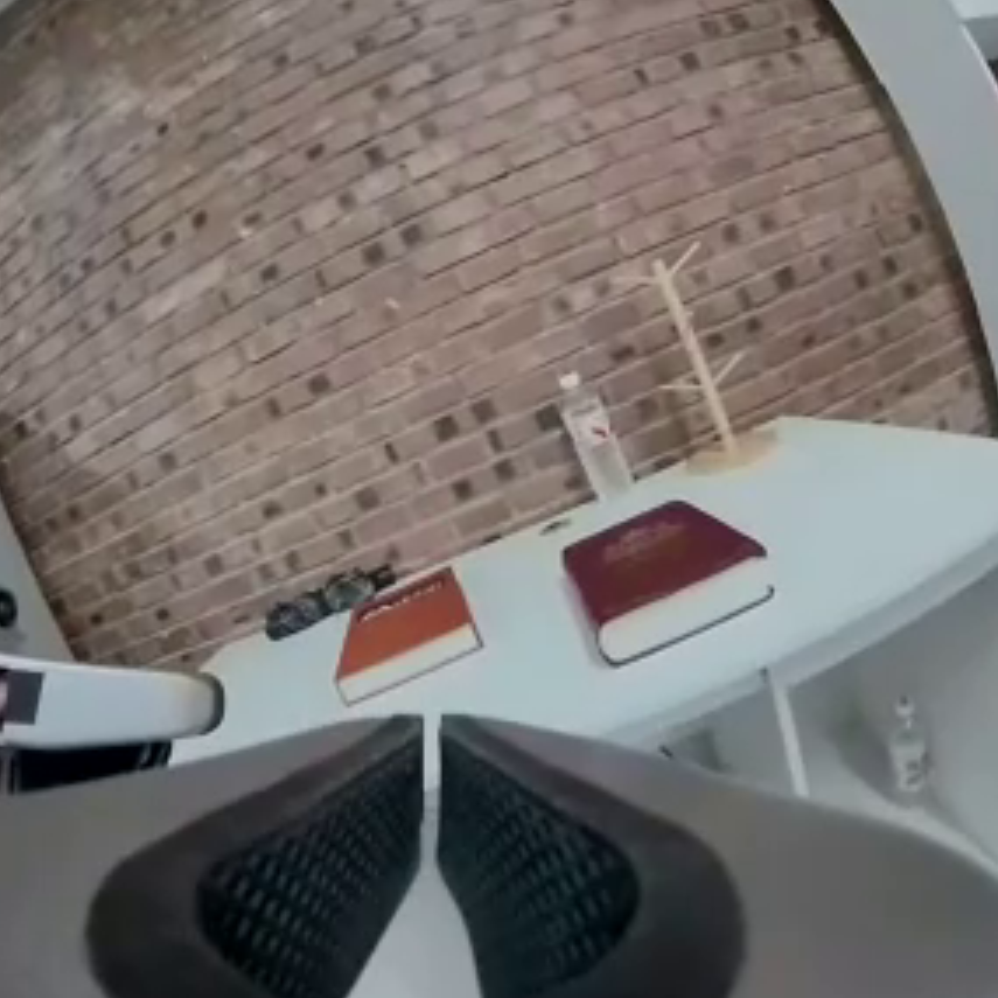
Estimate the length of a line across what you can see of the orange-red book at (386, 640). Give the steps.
True size ≈ 17.7 cm
Edges: (336, 663), (471, 604)
Size in pixels = √((471 - 336)² + (663 - 604)²) = 147 px
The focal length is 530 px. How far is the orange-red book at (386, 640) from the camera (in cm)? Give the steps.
Distance = focal length · true size / size in pixels = 530 · 17.7 / 147 = 63.8 cm
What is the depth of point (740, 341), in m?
0.893
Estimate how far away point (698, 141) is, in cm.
85.8
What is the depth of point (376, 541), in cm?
100.3
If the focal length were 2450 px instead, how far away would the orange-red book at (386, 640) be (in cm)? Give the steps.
Distance = focal length · true size / size in pixels = 2450 · 17.7 / 147 = 295.0 cm
